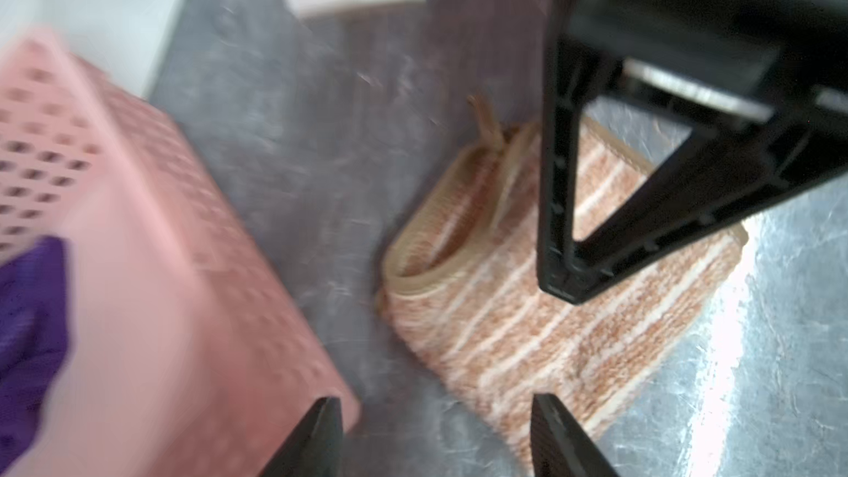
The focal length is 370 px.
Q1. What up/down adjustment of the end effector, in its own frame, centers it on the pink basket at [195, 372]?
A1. 9.8 centimeters down

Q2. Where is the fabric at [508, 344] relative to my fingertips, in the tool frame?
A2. 3.3 centimeters right; 4.5 centimeters down; 6.4 centimeters forward

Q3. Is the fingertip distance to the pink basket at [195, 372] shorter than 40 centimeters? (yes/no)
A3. Yes

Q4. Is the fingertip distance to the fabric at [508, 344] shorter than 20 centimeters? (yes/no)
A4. Yes

